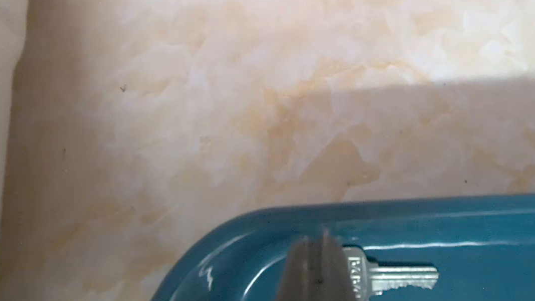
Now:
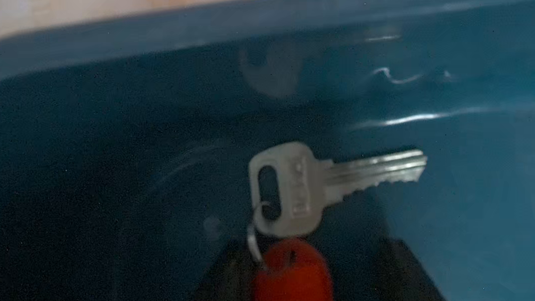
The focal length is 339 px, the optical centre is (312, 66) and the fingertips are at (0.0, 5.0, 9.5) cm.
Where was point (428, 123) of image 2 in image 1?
[441, 248]
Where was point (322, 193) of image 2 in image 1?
[370, 286]
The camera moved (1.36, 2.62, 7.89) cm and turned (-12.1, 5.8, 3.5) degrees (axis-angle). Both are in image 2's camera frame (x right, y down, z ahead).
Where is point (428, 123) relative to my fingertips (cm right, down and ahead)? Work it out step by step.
In image 1: (441, 248)
Lens distortion: small, but non-square pixels can throw off triangulation
Depth ≈ 10.4 cm
Right of the camera ≈ 3.6 cm
Down from the camera ≈ 1.6 cm
From the fingertips = (right, down, depth) - fingertips = (3.6, 1.6, 10.4) - (0.0, 5.0, 9.5) = (3.6, -3.4, 0.9) cm
Between the fingers? no
